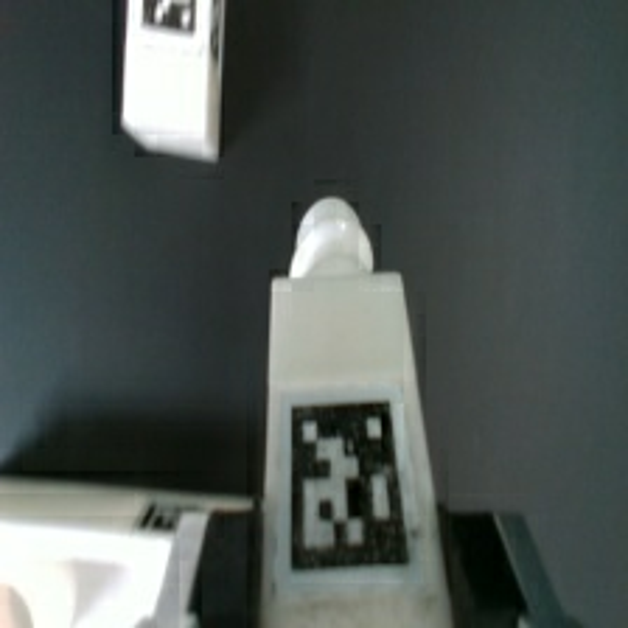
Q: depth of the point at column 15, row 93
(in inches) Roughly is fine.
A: 7
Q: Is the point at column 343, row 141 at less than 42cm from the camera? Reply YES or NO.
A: YES
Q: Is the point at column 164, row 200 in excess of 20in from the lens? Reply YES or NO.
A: NO
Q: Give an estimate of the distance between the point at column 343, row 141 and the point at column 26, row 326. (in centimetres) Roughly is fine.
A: 14
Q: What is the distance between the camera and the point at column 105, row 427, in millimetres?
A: 193
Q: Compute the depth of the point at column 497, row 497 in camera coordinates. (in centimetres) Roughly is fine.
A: 21
